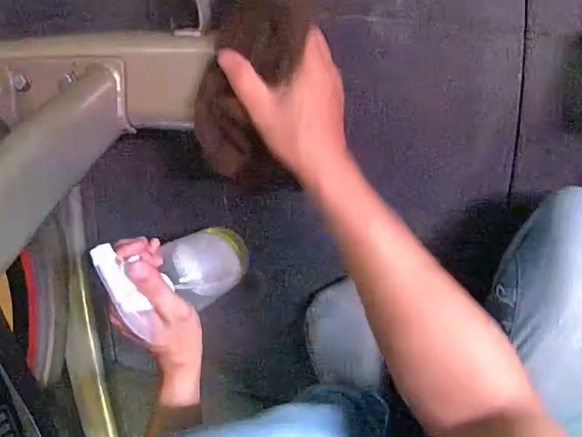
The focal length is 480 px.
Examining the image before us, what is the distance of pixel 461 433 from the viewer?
30.5 cm

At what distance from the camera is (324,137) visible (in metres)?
0.358

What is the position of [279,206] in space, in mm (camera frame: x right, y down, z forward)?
(-13, -14, 538)

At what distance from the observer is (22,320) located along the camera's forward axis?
0.432 meters

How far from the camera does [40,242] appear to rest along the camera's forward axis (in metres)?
0.450

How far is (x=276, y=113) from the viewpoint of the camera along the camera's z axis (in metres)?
0.360

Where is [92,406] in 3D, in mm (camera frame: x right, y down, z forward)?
(-256, 257, 555)

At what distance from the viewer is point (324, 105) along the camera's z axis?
361mm

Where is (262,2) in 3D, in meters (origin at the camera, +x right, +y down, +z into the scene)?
(-0.022, -0.179, 0.367)

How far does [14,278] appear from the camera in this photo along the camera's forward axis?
41.9 cm

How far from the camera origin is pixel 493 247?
0.512 meters

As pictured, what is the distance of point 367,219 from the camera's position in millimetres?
348
